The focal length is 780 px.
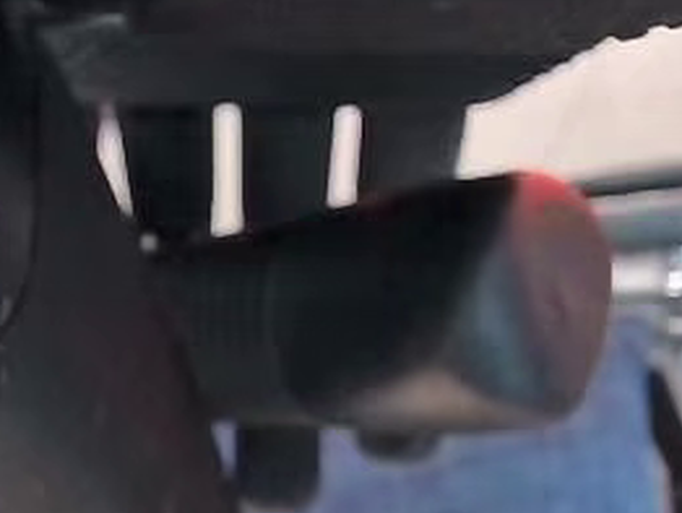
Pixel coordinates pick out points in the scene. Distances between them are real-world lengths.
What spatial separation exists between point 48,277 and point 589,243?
74 mm

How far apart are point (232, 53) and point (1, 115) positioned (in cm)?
2.2

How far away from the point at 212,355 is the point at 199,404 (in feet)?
0.09

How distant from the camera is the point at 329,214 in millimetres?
111

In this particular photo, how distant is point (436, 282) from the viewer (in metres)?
0.10

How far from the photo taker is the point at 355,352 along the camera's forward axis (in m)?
0.10

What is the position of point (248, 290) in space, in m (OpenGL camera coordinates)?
(-0.012, -0.005, -0.105)

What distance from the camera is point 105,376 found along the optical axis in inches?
2.60

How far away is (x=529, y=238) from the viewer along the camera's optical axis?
0.324 feet

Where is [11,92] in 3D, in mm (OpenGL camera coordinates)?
(-25, 13, -58)

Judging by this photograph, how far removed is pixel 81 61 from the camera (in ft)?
0.22

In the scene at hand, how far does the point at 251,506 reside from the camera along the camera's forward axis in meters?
0.13

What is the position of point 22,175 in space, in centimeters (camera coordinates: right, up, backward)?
(-2.5, 0.6, -5.8)

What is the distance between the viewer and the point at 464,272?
0.09 m

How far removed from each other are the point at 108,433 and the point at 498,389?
0.05 meters

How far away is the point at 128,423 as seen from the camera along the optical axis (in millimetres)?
69

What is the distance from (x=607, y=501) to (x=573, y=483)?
1.28 inches
